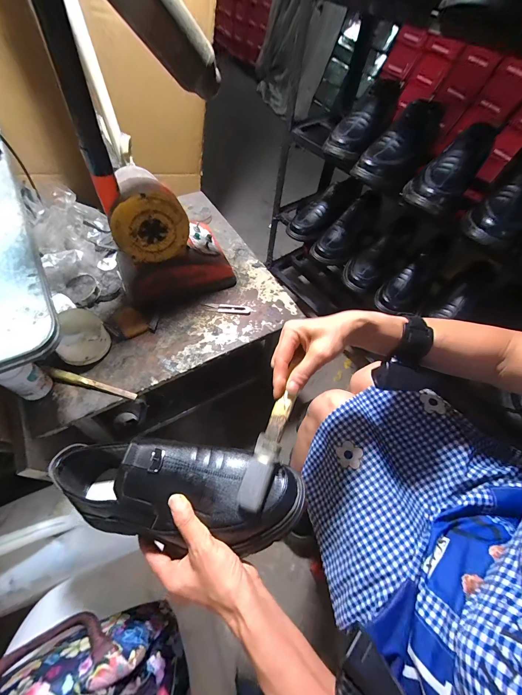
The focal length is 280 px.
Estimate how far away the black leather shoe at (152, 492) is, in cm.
30.7
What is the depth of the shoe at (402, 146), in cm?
59.2
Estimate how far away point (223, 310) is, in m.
0.627
